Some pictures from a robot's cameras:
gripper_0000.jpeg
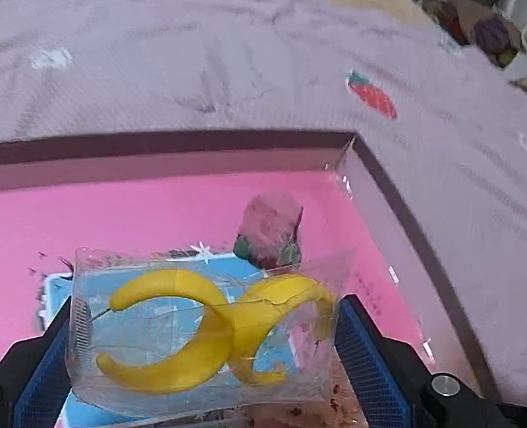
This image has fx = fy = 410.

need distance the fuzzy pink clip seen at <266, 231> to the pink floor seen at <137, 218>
Going straight from the fuzzy pink clip seen at <266, 231> to the pink floor seen at <137, 218> covers 3.0 inches.
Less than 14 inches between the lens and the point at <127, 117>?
yep
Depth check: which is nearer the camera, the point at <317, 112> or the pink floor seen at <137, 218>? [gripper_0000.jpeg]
Of the point at <317, 112> and the pink floor seen at <137, 218>, the lower depth value goes to the pink floor seen at <137, 218>.
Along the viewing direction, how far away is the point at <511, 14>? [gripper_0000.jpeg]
The point at <511, 14> sits 57.1 inches from the camera.
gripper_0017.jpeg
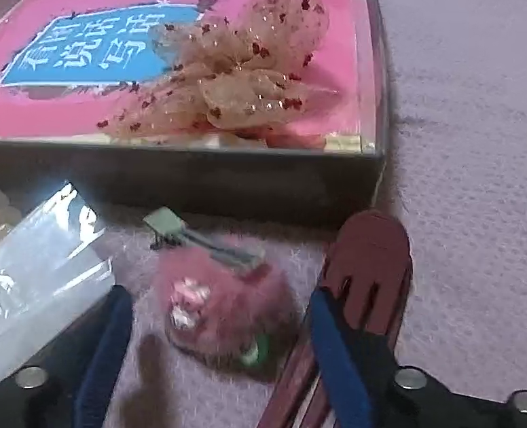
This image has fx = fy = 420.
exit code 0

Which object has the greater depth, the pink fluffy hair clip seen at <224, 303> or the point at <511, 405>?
Out of the pink fluffy hair clip seen at <224, 303> and the point at <511, 405>, the one further from the camera is the pink fluffy hair clip seen at <224, 303>.
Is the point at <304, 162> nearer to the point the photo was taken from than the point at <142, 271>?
yep
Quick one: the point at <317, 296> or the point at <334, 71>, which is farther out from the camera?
Seen from the camera, of the point at <334, 71> and the point at <317, 296> the further one is the point at <334, 71>.
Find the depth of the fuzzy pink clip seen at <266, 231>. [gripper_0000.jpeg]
Along the camera's viewing axis, the fuzzy pink clip seen at <266, 231> is 8.8 inches out.
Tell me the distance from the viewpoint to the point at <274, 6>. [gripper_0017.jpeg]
The estimated depth of the point at <274, 6> from the camera is 6.5 inches.
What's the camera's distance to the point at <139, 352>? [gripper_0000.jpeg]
The camera sees the point at <139, 352> at a depth of 3.6 inches.
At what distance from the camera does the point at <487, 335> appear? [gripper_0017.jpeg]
The z-distance from the camera to the point at <487, 335> is 4.9 inches.
